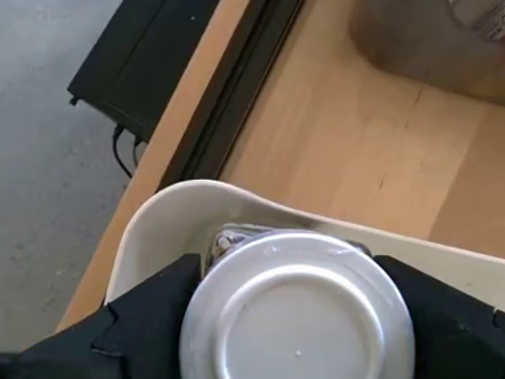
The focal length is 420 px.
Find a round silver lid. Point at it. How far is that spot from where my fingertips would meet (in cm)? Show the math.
Where the fingertips would meet: at (284, 273), depth: about 11.0 cm
Round silver lid: at (296, 352), depth: about 7.6 cm
Ahead = object depth - fingertip depth = 7.6 - 11.0 = -3.4 cm
Right of the fingertips: about -0.1 cm
Down from the fingertips: about 0.8 cm
Straight-line distance = sqrt(ahead^2 + right^2 + down^2) = sqrt((-3.4)^2 + (-0.1)^2 + 0.8^2) = 3.5 cm
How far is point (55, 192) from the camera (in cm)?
105.9
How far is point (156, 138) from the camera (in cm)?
19.1
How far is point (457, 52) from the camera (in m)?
0.156
